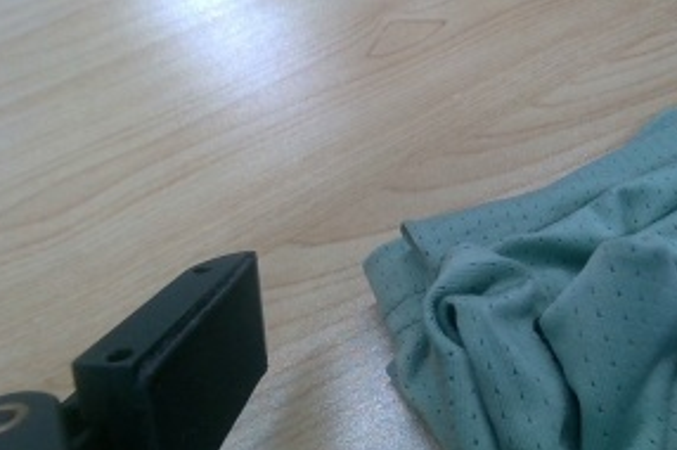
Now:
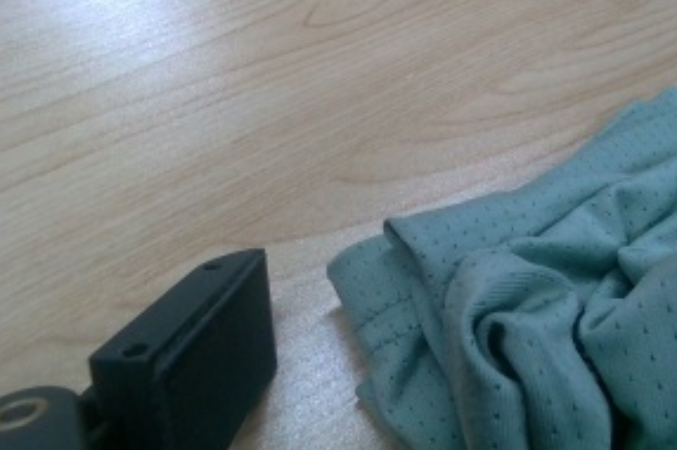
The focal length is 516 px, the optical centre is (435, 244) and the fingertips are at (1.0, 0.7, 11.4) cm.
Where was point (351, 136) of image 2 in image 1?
[401, 150]
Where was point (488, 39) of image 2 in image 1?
[533, 56]
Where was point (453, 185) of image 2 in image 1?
[491, 191]
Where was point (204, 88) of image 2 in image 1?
[282, 116]
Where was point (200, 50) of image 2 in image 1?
[280, 85]
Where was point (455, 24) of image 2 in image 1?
[503, 45]
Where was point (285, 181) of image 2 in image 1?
[342, 191]
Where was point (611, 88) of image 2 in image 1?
[655, 95]
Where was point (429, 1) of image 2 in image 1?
[480, 25]
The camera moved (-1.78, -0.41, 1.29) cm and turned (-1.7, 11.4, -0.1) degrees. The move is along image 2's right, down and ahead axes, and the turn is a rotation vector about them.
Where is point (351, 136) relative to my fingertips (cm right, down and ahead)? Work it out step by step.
In image 1: (401, 150)
Lens distortion: small
Corrected for the turn = (401, 150) rotated by (1.7, -11.4, 0.1) degrees = (295, 130)
Parallax in x = 295 - 351 = -56 px
Pixels from centre = 295 - 435 = -140 px
Depth = (focal length × move right - pixels from centre × move ahead) / parallax = (516 × (-1.78) - (-140) × 1.29) / (-56) = (-918.48 - (-180.6)) / (-56) = -737.88 / (-56) = 13.2 cm
Right of the camera = (x - centre x) × depth / focal length = (351 - 435) × 13.2 / 516 = -2.1 cm
Down from the camera = (y - centre y) × depth / focal length = (136 - 244) × 13.2 / 516 = -2.8 cm
Offset = (right, down, depth) - fingertips = (-2.1, -2.8, 13.2) - (1.0, 0.7, 11.4) = (-3.1, -3.5, 1.8) cm
Would closing now pinch that exact spot? no
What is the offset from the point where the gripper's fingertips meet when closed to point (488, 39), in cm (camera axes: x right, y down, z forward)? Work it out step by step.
In image 1: (533, 56)
Lens distortion: small
Corrected for the turn = (533, 56) rotated by (1.7, -11.4, 0.1) degrees = (430, 42)
Parallax in x = 430 - 488 = -58 px
Pixels from centre = 430 - 435 = -5 px
Depth = (focal length × move right - pixels from centre × move ahead) / parallax = (516 × (-1.78) - (-5) × 1.29) / (-58) = (-918.48 - (-6.45)) / (-58) = -912.03 / (-58) = 15.7 cm
Right of the camera = (x - centre x) × depth / focal length = (488 - 435) × 15.7 / 516 = 1.6 cm
Down from the camera = (y - centre y) × depth / focal length = (39 - 244) × 15.7 / 516 = -6.2 cm
Offset = (right, down, depth) - fingertips = (1.6, -6.2, 15.7) - (1.0, 0.7, 11.4) = (0.6, -6.9, 4.3) cm
Would closing now pinch that exact spot? no
